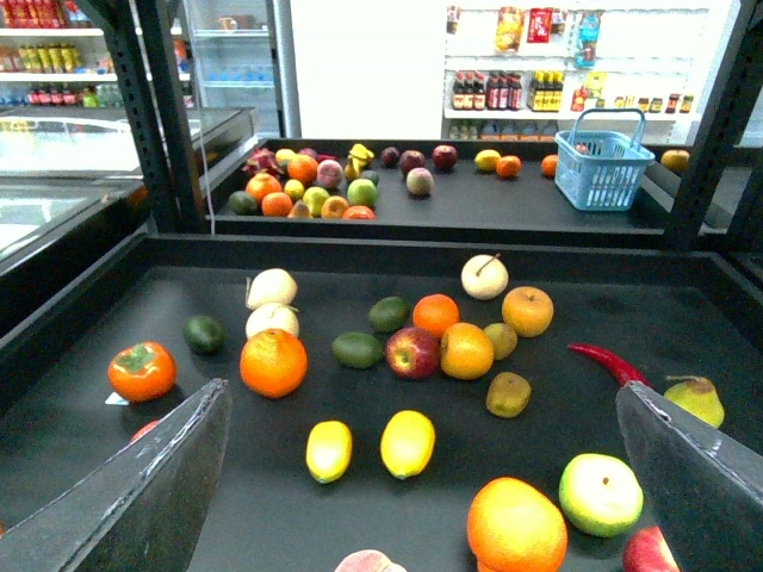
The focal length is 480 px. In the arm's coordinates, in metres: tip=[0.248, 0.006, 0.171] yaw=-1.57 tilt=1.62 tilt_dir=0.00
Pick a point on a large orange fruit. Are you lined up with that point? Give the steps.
Large orange fruit: at (515, 527)
Going straight down, the gripper lands: below the image
Offset right in the image ≈ 0.109 m
Offset up in the image ≈ 0.218 m
Image right, in the arm's axes = (cos(yaw), sin(yaw)) = (cos(-1.57), sin(-1.57)) = (0.001, -1.000)
Image up, in the arm's axes = (-sin(yaw), cos(yaw)) = (1.000, 0.001)
Move = offset right · image right + offset up · image up = 0.109 · (0.001, -1.000) + 0.218 · (1.000, 0.001) = (0.218, -0.109) m
New position = tip + move = (0.248, 0.006) + (0.218, -0.109) = (0.466, -0.103) m
Length of the move = √(0.218² + (-0.109)²) = 0.244 m
Lined up (within 0.02 m)? 0.244 ≥ 0.02, so no
